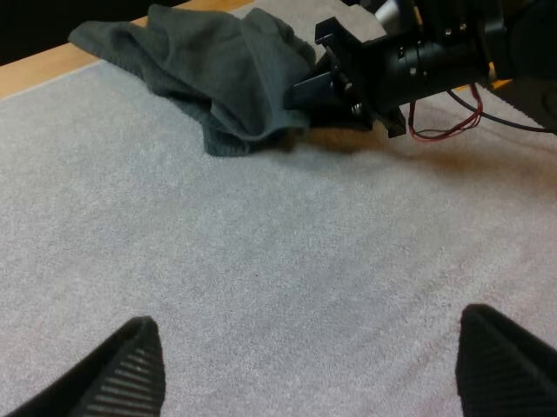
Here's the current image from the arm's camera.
How far would I have to move to get from the towel seen at (218, 61) to point (159, 227) in a straight line?
20.6 centimetres
How far would I have to move to get from point (503, 63) to point (382, 226) in a straight line?
18.4 centimetres
How far would I have to move to get from point (161, 139) to point (346, 368) in a straight line?
30.2 centimetres
How far would I have to move to get from point (231, 241) to point (149, 375) in a straight line?
39.6 centimetres
